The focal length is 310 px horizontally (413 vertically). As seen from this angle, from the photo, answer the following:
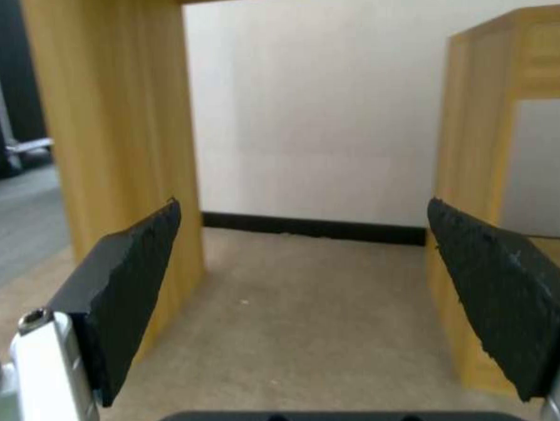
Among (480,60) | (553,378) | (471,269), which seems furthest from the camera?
(480,60)

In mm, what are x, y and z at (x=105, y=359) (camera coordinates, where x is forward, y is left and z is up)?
(71, 41, -26)

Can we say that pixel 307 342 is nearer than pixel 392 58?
Yes

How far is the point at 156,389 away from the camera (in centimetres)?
58.4

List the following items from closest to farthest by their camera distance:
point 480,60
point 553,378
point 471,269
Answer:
point 553,378
point 471,269
point 480,60

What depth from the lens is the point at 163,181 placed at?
2.352 feet

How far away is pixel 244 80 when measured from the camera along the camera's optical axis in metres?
1.041

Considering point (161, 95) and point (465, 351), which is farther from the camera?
point (161, 95)

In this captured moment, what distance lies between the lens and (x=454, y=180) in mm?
633

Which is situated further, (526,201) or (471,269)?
(526,201)

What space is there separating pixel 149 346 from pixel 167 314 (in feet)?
0.257

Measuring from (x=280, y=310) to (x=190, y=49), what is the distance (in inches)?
29.54

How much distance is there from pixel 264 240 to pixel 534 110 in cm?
86.4

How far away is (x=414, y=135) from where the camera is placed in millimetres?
942

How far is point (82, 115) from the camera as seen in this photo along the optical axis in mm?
494

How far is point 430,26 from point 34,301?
4.154 ft

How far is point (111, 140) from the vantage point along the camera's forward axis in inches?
21.84

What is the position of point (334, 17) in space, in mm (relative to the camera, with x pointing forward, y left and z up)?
(919, -167, 439)

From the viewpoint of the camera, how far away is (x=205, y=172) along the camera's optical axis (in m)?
1.162

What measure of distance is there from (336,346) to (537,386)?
0.617m

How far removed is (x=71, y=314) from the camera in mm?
69

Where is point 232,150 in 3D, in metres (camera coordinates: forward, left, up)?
(1.114, 0.175, 0.166)

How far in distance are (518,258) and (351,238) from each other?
1.014 metres
